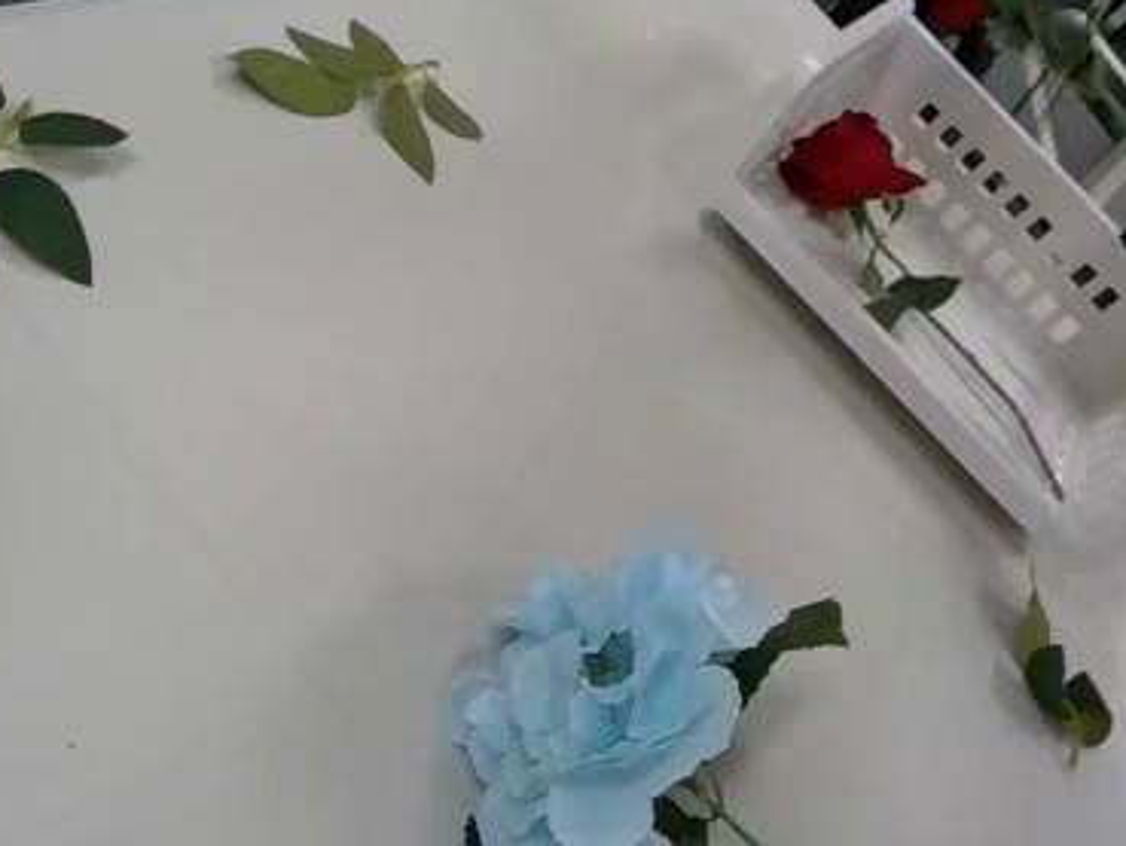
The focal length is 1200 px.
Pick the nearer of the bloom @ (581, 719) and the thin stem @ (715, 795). bloom
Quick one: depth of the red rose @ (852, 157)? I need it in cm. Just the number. 84.2
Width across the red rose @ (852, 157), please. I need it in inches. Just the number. 2.9
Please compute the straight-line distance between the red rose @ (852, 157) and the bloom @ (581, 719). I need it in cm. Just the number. 54.5
